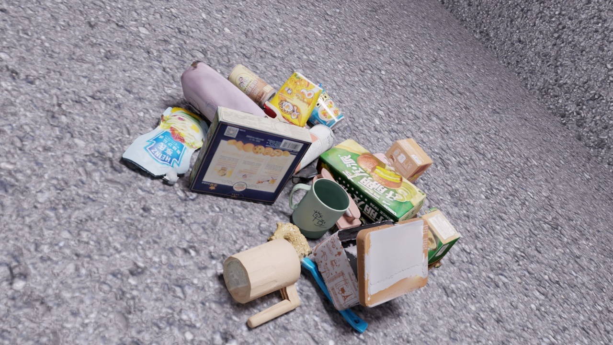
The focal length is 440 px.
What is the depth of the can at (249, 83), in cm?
111.3
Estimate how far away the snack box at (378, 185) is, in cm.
101.2
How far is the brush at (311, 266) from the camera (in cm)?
81.9
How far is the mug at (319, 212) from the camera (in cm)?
88.4
